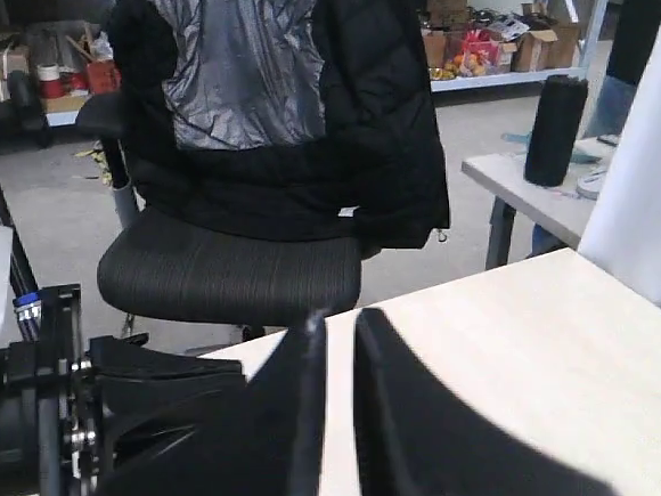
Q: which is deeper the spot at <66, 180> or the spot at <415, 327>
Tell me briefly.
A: The spot at <66, 180> sits farther back.
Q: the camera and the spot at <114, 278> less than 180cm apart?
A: yes
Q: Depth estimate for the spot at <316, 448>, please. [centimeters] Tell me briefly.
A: Roughly 6.7cm.
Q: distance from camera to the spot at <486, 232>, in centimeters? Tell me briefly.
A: It's 205.1cm away.
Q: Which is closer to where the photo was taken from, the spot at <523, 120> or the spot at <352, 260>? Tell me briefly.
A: The spot at <352, 260> is nearer the lens.
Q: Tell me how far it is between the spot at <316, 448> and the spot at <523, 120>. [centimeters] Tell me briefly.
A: I get 322.8cm.
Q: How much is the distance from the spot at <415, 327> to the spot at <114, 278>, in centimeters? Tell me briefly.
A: Roughly 65.0cm in a straight line.
